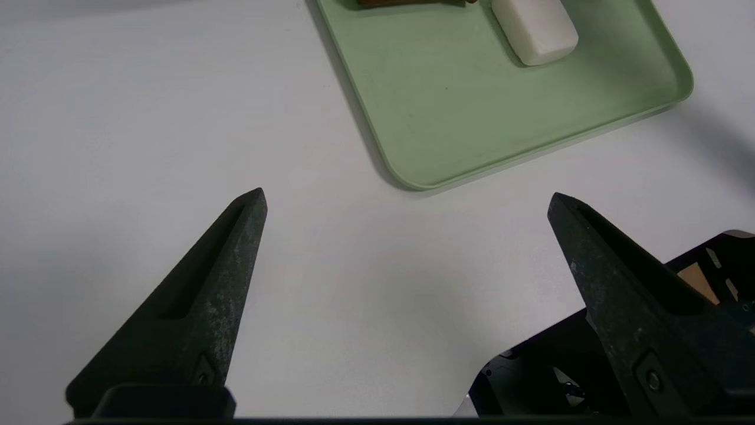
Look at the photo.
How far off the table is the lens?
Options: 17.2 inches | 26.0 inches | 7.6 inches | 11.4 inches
11.4 inches
